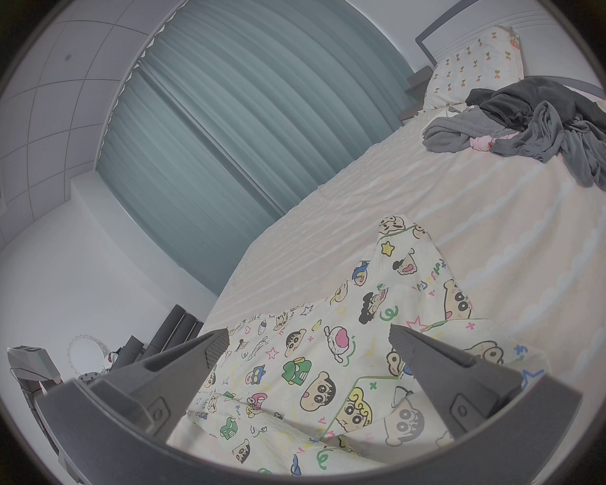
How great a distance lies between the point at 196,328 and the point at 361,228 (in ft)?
7.58

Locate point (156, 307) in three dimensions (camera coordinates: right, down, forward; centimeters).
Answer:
(-176.7, 77.5, 156.9)

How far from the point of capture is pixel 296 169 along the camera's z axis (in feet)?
4.37

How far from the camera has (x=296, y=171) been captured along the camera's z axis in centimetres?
134.1

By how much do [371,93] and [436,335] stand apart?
160.3 cm

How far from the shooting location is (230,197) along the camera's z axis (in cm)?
151.2

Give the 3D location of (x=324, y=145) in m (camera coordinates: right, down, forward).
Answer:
(0.168, -0.756, 1.224)

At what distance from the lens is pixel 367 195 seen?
49.2 centimetres

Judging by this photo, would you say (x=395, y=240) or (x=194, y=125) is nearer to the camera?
(x=395, y=240)

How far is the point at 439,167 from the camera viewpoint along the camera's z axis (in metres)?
0.32

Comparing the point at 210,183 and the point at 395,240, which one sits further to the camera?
the point at 210,183

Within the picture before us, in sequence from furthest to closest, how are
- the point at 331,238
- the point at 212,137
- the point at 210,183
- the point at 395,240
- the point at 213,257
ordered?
the point at 213,257
the point at 210,183
the point at 212,137
the point at 331,238
the point at 395,240

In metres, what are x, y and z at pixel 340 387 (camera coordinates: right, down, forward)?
(0.043, 0.165, 0.154)

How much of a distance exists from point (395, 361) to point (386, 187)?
0.44m

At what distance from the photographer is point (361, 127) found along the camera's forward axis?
44.54 inches

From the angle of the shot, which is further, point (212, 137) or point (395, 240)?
point (212, 137)

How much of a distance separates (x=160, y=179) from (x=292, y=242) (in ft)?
5.86

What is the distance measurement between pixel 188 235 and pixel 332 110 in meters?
1.93

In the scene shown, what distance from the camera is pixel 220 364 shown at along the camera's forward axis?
0.36 metres

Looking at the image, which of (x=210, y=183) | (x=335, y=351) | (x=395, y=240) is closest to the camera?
(x=335, y=351)

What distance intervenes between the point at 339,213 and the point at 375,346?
450mm

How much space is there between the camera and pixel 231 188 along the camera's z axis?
1467 millimetres

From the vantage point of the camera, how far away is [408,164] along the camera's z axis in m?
0.44
